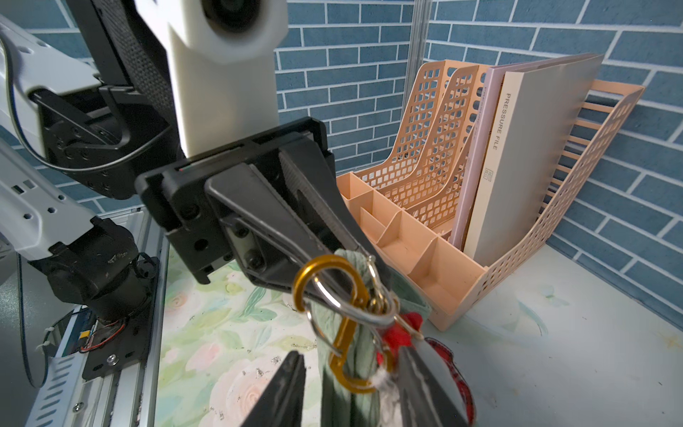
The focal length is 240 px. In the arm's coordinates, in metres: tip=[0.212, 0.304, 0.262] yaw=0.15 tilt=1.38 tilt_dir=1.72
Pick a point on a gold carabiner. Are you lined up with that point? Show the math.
Gold carabiner: pixel (359, 301)
Going straight down, the gripper lands at: (346, 358)
Error right in the picture ≈ 0.004 m
Error up in the picture ≈ 0.009 m
Picture right, in the arm's axes = (cos(yaw), sin(yaw)) = (cos(0.15), sin(0.15)) = (0.989, 0.149)
Picture up, in the arm's axes = (-sin(yaw), cos(yaw)) = (-0.149, 0.989)
Move = error right * picture right + error up * picture up = 0.004 * (0.989, 0.149) + 0.009 * (-0.149, 0.989) = (0.003, 0.009) m
Target = tip + move = (0.212, 0.304) + (0.003, 0.009) = (0.215, 0.313) m
Length of the move = sqrt(0.003^2 + 0.009^2) = 0.009 m
Lined up (within 0.02 m)? 0.009 < 0.02, so yes
